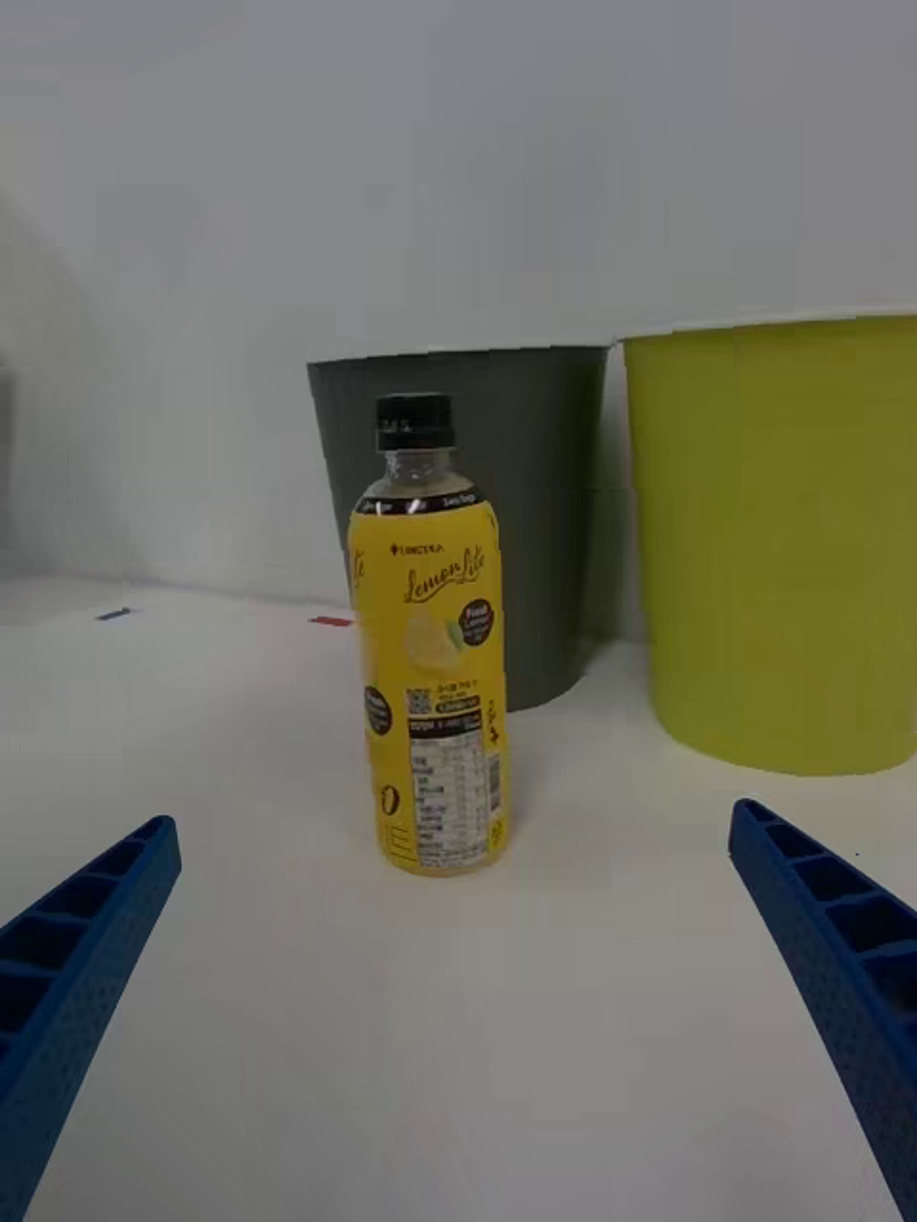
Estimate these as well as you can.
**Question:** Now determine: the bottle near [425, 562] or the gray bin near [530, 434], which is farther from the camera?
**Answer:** gray bin

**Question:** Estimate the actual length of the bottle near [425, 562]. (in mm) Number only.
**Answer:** 204

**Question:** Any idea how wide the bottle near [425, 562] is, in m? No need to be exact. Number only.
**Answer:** 0.06

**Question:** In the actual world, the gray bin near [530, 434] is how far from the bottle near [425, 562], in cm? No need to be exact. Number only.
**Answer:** 18

